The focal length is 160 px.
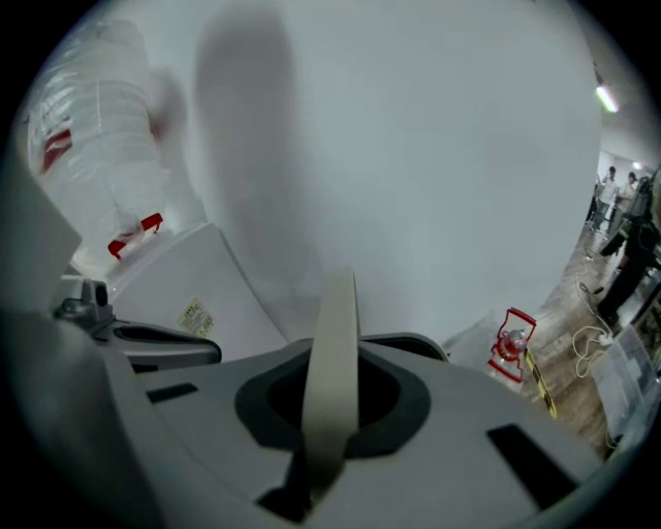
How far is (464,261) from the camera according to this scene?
306mm

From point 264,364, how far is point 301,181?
10.01 inches

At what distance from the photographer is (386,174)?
223 mm

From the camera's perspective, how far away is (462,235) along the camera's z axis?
270 millimetres

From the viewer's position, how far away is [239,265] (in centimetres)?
34.4

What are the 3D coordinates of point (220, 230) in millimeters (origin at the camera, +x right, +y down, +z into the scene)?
(-248, -72, 291)

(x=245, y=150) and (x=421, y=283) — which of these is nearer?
(x=245, y=150)

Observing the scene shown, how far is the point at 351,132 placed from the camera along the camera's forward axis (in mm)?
191

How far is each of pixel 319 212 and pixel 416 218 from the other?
0.179m

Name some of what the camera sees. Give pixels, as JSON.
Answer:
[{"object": "pale handle", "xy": [333, 361]}]

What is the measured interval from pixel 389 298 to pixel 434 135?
1.168ft

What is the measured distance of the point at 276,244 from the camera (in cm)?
30.7

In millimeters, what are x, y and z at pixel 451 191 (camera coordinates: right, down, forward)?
(213, -131, 225)

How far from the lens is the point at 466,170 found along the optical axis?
0.655ft

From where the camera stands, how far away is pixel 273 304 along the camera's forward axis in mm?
415

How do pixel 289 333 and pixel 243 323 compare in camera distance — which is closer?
pixel 243 323

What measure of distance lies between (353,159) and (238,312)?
38.8cm

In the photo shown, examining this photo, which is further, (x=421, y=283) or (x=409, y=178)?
(x=421, y=283)
